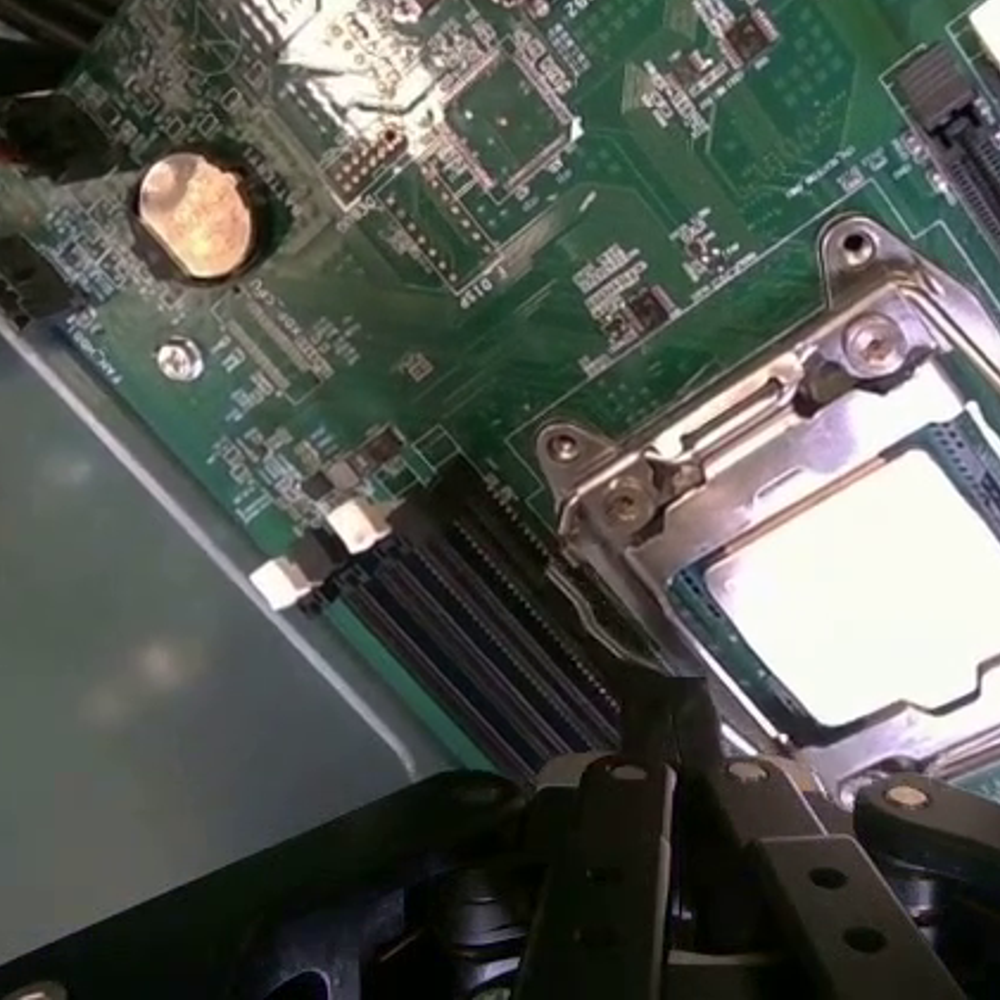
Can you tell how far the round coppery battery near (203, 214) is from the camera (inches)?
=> approximately 5.8 in
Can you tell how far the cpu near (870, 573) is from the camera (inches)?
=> approximately 5.8 in
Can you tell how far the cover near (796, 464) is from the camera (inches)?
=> approximately 5.6 in
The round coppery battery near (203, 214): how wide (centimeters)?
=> approximately 2.0 cm
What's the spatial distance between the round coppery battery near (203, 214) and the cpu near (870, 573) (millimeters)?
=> approximately 119 mm
